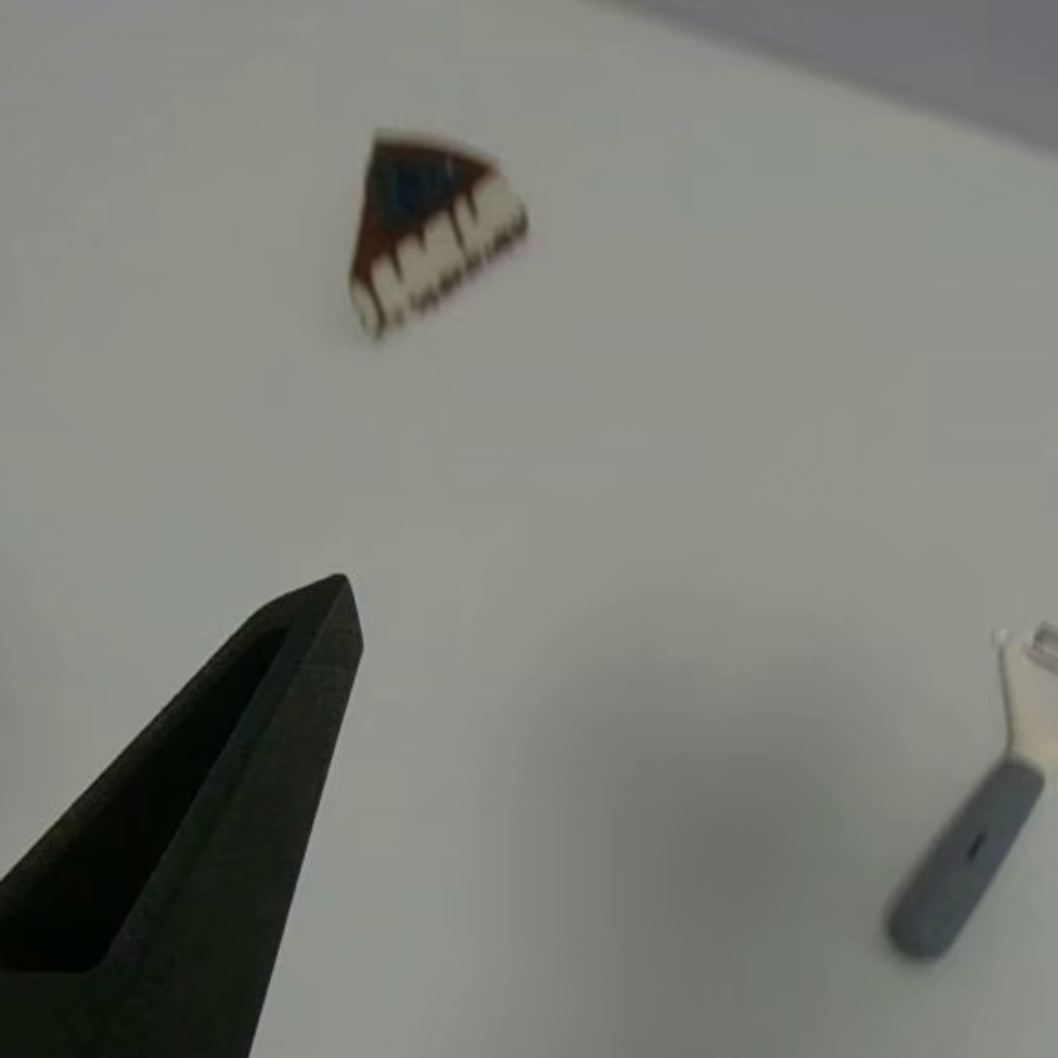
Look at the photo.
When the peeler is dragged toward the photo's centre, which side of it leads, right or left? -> left
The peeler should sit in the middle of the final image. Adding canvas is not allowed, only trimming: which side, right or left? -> left
